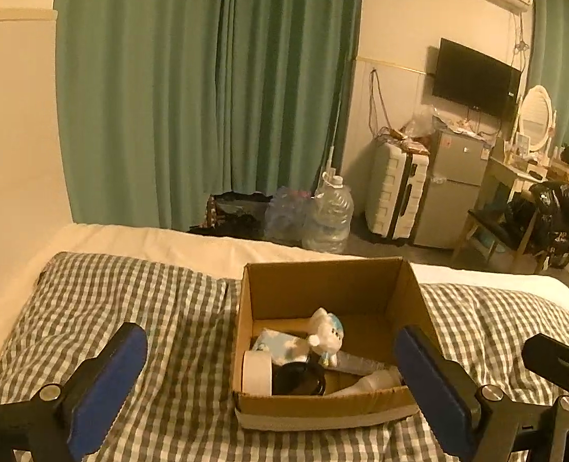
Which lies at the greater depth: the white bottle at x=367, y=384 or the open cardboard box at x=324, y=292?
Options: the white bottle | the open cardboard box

the open cardboard box

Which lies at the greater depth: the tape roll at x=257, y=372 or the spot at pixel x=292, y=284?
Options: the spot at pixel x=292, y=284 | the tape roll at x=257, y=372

the spot at pixel x=292, y=284

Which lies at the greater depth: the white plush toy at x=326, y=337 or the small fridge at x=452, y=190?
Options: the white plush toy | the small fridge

the small fridge

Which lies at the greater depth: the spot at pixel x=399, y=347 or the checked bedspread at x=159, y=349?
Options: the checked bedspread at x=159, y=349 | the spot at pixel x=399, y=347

the checked bedspread at x=159, y=349

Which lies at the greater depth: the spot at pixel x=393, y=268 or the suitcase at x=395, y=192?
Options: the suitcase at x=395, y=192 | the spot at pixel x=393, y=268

the suitcase at x=395, y=192

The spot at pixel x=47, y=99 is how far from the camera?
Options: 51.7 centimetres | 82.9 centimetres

51.7 centimetres

